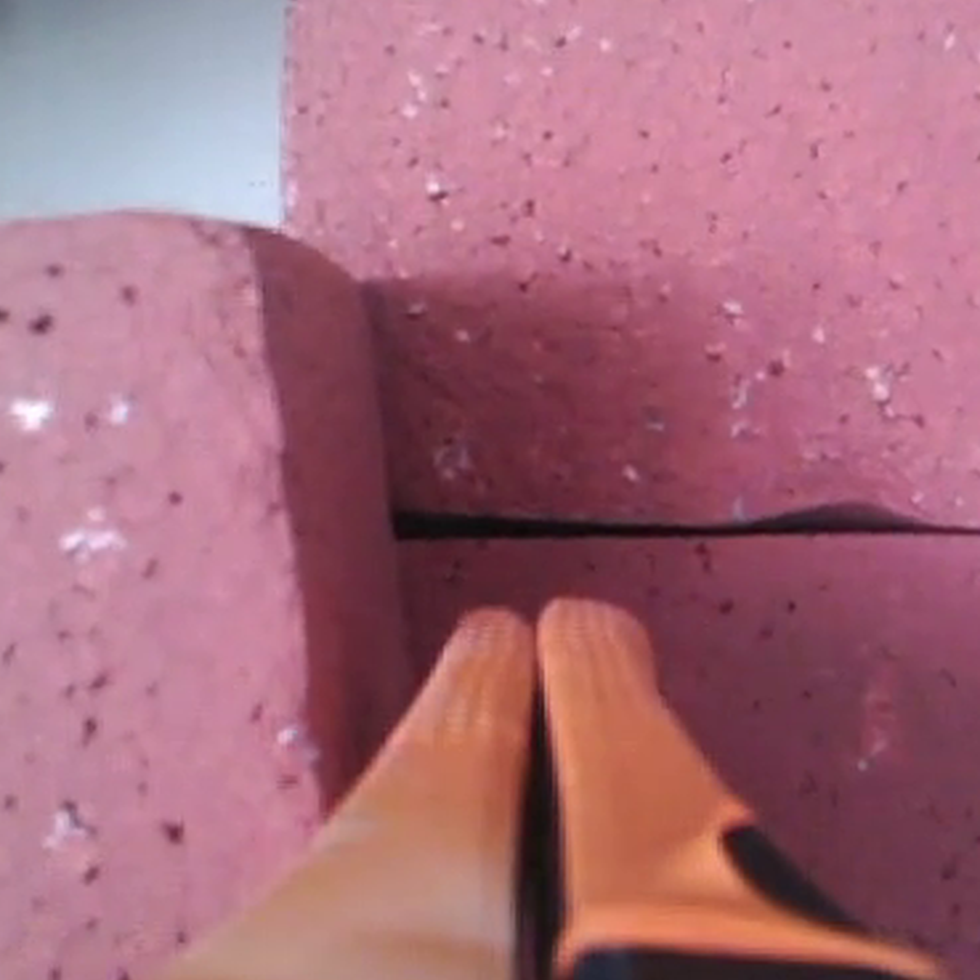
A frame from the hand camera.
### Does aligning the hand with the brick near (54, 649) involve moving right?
Nope

